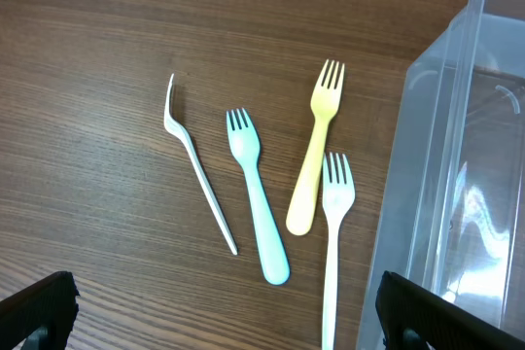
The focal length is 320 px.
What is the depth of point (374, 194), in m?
0.276
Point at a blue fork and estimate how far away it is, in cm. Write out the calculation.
Pixel: (241, 130)
Endpoints: (236, 110), (279, 284)
Size in the image = √((279 − 236)² + (284 − 110)²) = 179 px
True size ≈ 15.6 cm
Depth = focal length × true size ÷ size in the image = 320 × 15.6 ÷ 179 = 27.9 cm
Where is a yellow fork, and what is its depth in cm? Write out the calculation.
Pixel: (328, 90)
Endpoints: (297, 235), (333, 61)
Size in the image = √((333 − 297)² + (235 − 61)²) = 178 px
True size ≈ 16.5 cm
Depth = focal length × true size ÷ size in the image = 320 × 16.5 ÷ 178 = 29.7 cm
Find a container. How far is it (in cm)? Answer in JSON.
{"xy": [457, 234], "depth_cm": 26.9}
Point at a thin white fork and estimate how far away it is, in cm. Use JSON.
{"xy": [338, 186], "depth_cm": 26.6}
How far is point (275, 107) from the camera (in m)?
0.291
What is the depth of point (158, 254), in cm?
27.1
